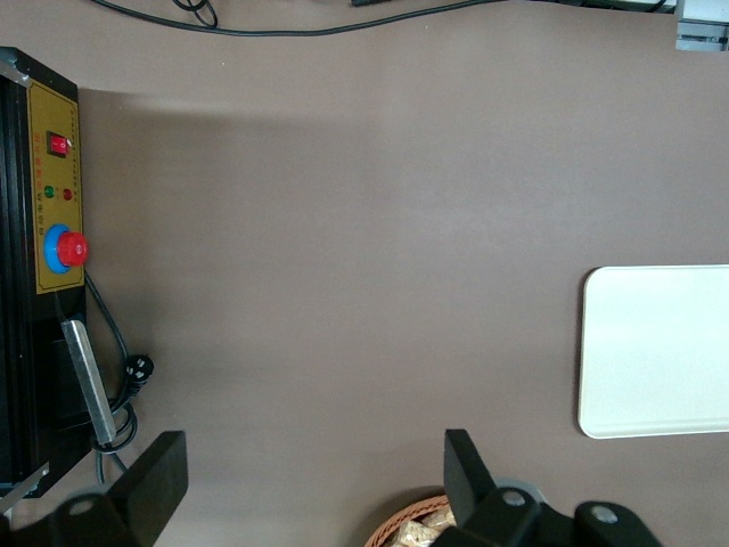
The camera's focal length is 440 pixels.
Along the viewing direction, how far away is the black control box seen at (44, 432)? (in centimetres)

approximately 46.2 cm

